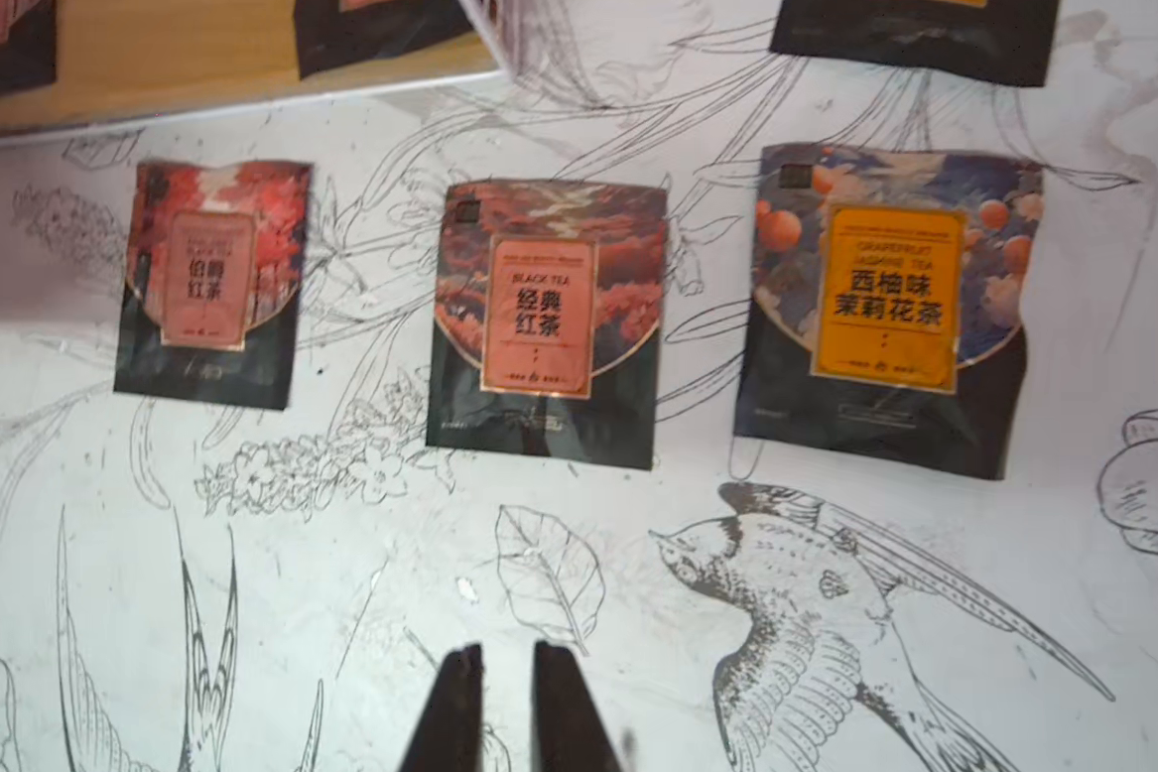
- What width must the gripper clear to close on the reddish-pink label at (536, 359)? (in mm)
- 37 mm
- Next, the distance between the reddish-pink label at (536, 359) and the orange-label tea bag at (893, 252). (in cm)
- 11.4 cm
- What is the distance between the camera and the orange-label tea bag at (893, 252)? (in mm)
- 200 mm
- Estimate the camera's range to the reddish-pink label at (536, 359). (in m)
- 0.228 m
